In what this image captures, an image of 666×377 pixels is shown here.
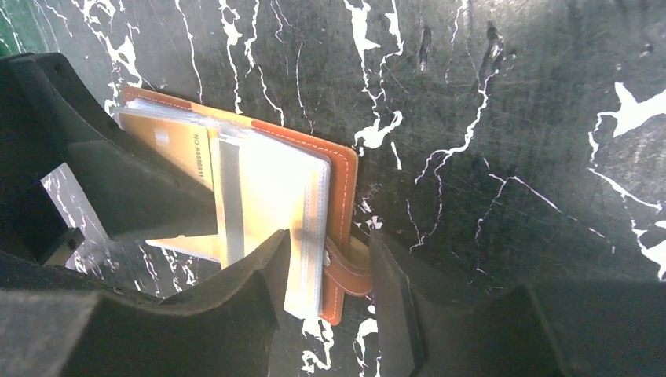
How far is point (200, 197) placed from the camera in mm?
181

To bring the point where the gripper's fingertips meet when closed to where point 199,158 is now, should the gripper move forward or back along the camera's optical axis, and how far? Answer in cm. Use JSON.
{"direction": "forward", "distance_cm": 2.5}

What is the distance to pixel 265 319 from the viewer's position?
0.309 ft

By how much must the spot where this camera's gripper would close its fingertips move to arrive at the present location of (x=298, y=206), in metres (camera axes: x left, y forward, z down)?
(0.008, 0.007, -0.011)

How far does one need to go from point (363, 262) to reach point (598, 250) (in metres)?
0.091

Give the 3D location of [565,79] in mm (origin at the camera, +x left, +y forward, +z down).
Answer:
(-67, 97, -32)

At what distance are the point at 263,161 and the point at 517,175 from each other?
10.2 cm

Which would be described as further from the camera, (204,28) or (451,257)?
(204,28)

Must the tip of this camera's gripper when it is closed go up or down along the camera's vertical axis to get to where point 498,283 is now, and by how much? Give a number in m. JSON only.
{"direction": "down", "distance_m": 0.018}

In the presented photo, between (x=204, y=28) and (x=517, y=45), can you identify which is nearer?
(x=517, y=45)

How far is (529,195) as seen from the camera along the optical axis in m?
0.114

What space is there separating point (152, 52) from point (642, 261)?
0.767 ft

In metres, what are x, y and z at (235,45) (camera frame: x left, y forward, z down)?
(0.045, 0.155, -0.067)

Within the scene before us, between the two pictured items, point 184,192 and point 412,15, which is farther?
point 184,192

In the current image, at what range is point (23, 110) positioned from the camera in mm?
149

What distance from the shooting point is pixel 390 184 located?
0.140 m

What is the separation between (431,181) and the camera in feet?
0.429

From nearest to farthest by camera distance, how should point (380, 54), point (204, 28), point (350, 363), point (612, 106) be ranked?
point (612, 106)
point (380, 54)
point (204, 28)
point (350, 363)

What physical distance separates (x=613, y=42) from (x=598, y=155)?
1.22 inches

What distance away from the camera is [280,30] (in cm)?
14.0

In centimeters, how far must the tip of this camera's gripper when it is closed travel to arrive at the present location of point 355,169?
3.2

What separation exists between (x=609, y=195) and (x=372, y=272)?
81mm

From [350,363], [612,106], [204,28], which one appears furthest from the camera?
[350,363]

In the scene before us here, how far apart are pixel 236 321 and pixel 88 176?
151 millimetres

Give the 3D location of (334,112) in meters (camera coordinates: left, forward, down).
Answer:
(0.000, 0.142, -0.033)

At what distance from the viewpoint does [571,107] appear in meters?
0.099

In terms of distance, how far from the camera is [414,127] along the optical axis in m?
0.126
